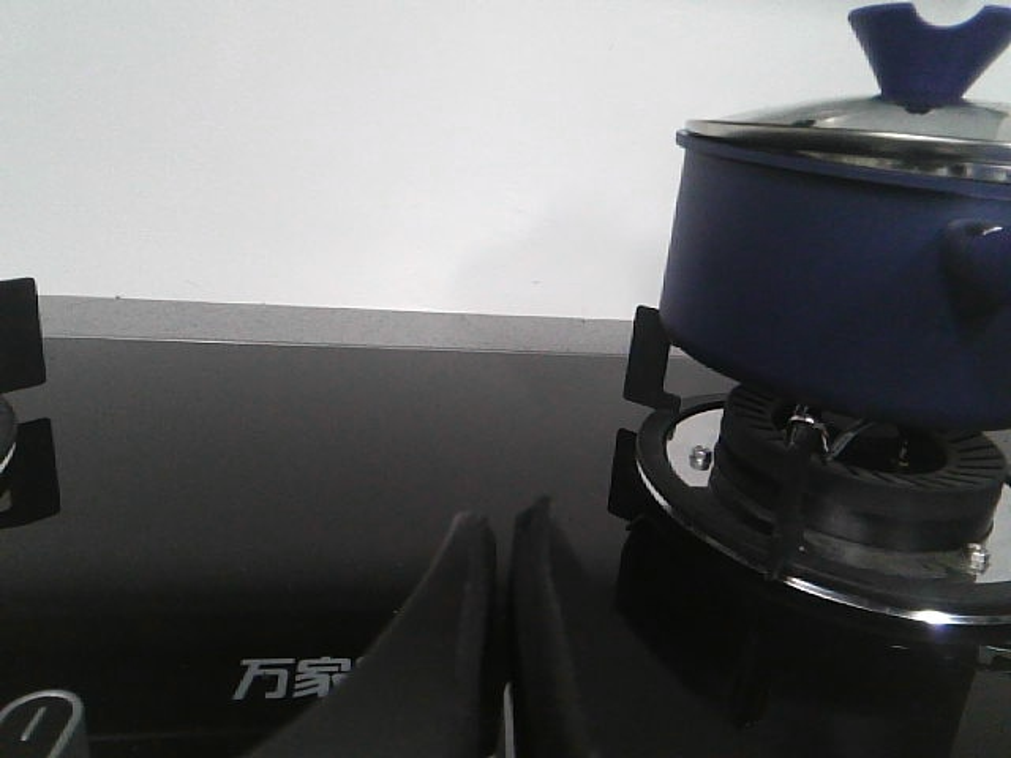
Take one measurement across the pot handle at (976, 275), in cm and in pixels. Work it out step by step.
Actual size ≈ 2.7 cm
Edges: (976, 220), (976, 310)
Size in pixels = 310 − 220 = 90 px
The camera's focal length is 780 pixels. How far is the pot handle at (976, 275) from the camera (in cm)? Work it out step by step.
Distance from the camera = focal length × actual size / size in pixels = 780 × 2.7 / 90 = 23.4 cm
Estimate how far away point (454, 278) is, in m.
0.566
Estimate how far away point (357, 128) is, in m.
0.521
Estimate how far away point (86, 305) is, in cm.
51.8
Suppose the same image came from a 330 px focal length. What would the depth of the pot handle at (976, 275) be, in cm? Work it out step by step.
Distance from the camera = focal length × actual size / size in pixels = 330 × 2.7 / 90 = 9.9 cm
